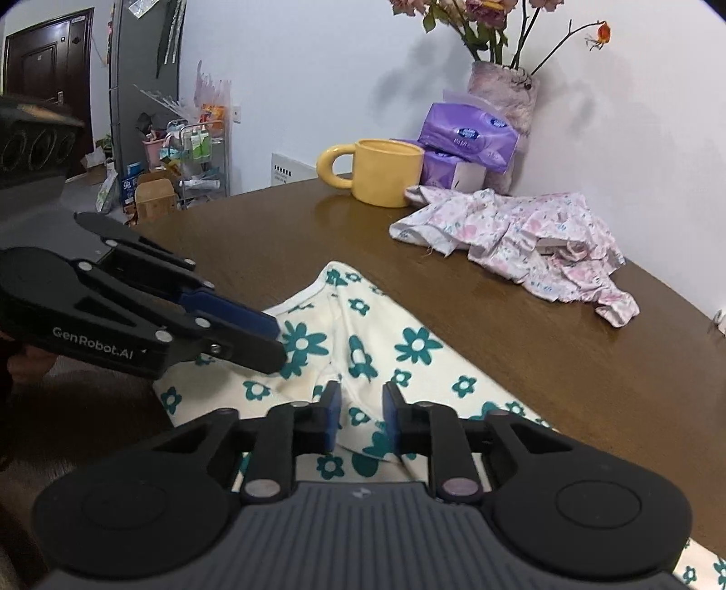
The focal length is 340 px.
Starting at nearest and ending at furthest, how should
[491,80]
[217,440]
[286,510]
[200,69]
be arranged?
[286,510] → [217,440] → [491,80] → [200,69]

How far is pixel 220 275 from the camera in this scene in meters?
0.281

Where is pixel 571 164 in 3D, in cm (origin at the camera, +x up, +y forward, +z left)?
(26.8, 50.4, -38.8)

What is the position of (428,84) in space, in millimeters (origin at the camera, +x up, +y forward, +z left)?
(520, 655, -151)

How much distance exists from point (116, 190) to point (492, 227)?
2.681 metres

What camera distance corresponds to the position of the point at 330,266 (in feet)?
0.893

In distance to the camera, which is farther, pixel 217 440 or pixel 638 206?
pixel 638 206

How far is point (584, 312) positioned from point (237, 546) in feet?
1.207

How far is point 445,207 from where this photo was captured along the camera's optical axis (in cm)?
36.1

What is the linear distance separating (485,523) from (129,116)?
2.849 meters

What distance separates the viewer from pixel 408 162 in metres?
0.408

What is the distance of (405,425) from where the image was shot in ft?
0.308

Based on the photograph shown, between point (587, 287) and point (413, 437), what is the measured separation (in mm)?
339

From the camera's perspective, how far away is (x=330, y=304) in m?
0.244

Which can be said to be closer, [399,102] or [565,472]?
[565,472]

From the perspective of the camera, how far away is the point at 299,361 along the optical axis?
0.202 meters

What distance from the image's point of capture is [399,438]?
0.305 ft

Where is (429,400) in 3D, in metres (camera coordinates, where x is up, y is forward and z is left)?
(-0.054, 0.191, -0.039)

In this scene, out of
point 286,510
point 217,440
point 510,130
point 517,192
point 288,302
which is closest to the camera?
point 286,510

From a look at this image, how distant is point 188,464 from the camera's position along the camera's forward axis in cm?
6.0

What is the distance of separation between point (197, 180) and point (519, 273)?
1.757 meters

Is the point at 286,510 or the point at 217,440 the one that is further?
the point at 217,440
